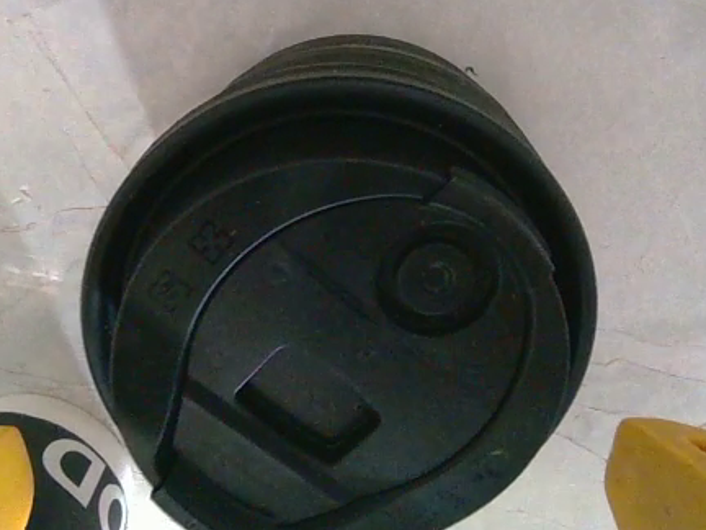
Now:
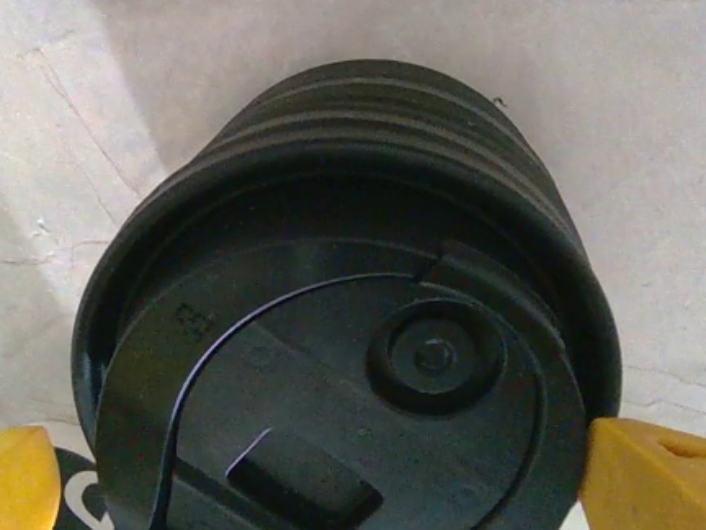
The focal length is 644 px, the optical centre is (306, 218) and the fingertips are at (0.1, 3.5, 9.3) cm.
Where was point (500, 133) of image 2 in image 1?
[479, 92]
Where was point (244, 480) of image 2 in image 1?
[246, 400]
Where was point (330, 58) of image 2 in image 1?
[314, 29]
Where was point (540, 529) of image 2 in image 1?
[522, 449]
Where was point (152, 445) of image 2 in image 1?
[168, 361]
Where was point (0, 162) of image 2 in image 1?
out of view
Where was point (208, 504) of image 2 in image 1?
[215, 424]
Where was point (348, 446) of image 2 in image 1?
[353, 365]
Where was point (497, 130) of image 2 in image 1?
[476, 89]
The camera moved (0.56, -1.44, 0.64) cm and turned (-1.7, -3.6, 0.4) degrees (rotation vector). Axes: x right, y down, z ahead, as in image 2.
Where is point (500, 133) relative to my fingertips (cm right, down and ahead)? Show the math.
Match in image 1: (479, 92)
Lens distortion: small
With the camera's turn undone = (479, 92) rotated by (1.7, 3.6, -0.4) degrees = (523, 68)
Disparity in y = 68 − 133 = -65 px
Pixels from centre = 68 − 218 = -150 px
Depth = (focal length × move down − pixels from centre × move ahead) ÷ disparity = (644 × (-1.44) − (-150) × 0.64) ÷ (-65) = (-927.36 − (-96)) ÷ (-65) = -831.36 ÷ (-65) = 12.8 cm
Right of the camera = (x − centre x) × depth ÷ focal length = (500 − 306) × 12.8 ÷ 644 = 3.9 cm
Down from the camera = (y − centre y) × depth ÷ focal length = (133 − 218) × 12.8 ÷ 644 = -1.7 cm
Offset = (right, down, depth) − fingertips = (3.9, -1.7, 12.8) − (0.1, 3.5, 9.3) = (3.8, -5.2, 3.5) cm
Would closing now pinch that exact spot? no
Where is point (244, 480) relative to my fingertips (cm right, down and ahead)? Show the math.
Match in image 1: (246, 400)
Lens distortion: small
With the camera's turn undone = (246, 400) rotated by (1.7, 3.6, -0.4) degrees = (288, 379)
Disparity in y = 379 − 480 = -101 px
Pixels from centre = 379 − 218 = 161 px
Depth = (focal length × move down − pixels from centre × move ahead) ÷ disparity = (644 × (-1.44) − 161 × 0.64) ÷ (-101) = (-927.36 − 103.04) ÷ (-101) = -1030.4 ÷ (-101) = 10.2 cm
Right of the camera = (x − centre x) × depth ÷ focal length = (244 − 306) × 10.2 ÷ 644 = -1.0 cm
Down from the camera = (y − centre y) × depth ÷ focal length = (480 − 218) × 10.2 ÷ 644 = 4.1 cm
Offset = (right, down, depth) − fingertips = (-1.0, 4.1, 10.2) − (0.1, 3.5, 9.3) = (-1.1, 0.6, 0.9) cm
Would closing now pinch that exact spot? maybe
